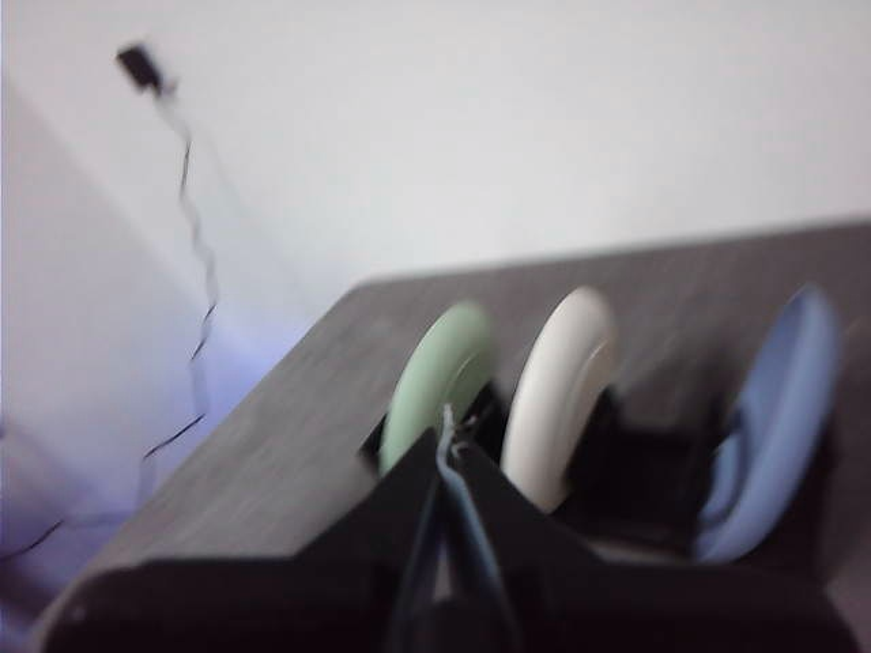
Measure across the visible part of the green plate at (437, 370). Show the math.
Physical span ≈ 19.9 cm
Opposite edges: (377, 468), (488, 315)
Apparent span = √((488 − 377)² + (468 − 315)²) = 189 px
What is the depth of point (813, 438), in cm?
32.7
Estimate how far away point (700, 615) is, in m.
0.054
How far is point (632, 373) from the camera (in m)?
0.653
